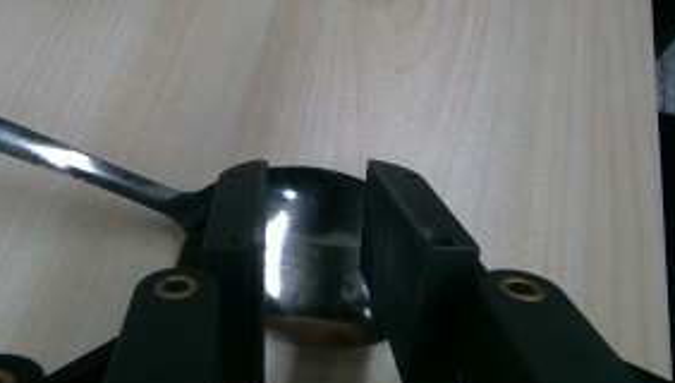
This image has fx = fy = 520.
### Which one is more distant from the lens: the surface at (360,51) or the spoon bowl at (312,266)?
surface at (360,51)

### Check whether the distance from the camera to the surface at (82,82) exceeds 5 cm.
yes

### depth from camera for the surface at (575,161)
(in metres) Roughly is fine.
0.14

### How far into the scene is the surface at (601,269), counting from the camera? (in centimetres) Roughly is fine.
13

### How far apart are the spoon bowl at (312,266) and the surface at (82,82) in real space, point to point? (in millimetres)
74

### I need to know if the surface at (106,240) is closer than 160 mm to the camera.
yes

